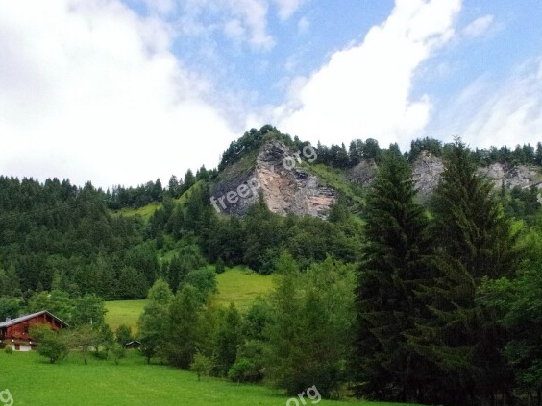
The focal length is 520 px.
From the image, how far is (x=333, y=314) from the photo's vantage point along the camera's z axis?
37.6m

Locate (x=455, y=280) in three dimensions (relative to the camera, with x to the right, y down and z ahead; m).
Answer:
(10.58, 4.48, 29.63)

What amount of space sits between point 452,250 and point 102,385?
2841cm

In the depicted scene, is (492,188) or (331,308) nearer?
(492,188)

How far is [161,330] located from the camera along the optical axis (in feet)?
231

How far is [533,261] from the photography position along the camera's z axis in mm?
29268

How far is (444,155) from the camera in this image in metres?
32.4

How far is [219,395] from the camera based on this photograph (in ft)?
119

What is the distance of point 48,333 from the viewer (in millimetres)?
63728

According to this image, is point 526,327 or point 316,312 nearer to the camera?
point 526,327

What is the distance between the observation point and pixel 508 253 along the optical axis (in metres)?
30.0

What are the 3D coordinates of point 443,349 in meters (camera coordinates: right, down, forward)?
(9.50, 8.10, 28.36)

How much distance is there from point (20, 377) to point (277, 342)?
70.5 feet

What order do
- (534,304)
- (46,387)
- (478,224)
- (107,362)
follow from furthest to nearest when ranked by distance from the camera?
(107,362) > (46,387) > (478,224) > (534,304)

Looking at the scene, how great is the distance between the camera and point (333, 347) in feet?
117

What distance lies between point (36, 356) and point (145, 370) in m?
19.2

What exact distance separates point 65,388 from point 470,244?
28967 millimetres

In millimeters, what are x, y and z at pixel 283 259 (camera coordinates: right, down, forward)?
(1072, 4951, 45484)

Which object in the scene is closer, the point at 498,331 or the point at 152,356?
the point at 498,331

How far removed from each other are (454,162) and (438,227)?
4.13 meters

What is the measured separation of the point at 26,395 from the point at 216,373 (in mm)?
29659

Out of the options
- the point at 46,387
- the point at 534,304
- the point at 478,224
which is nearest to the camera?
the point at 534,304

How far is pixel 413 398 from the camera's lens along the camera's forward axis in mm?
32365
